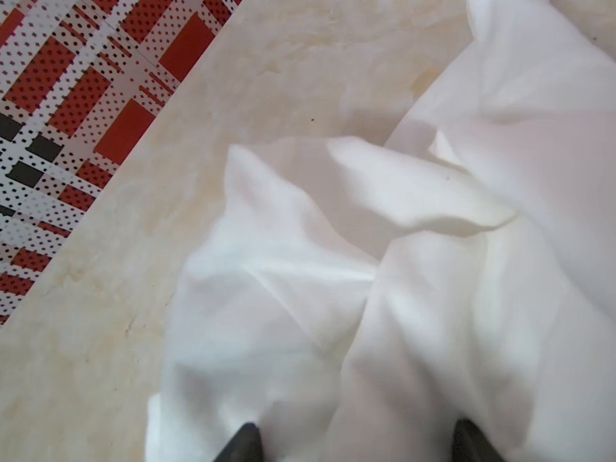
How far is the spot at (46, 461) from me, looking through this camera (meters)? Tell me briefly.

Maybe 0.261m.

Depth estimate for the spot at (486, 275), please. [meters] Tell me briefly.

The camera is 0.096m from the spot at (486, 275).

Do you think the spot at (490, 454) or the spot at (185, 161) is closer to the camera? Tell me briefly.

the spot at (490, 454)

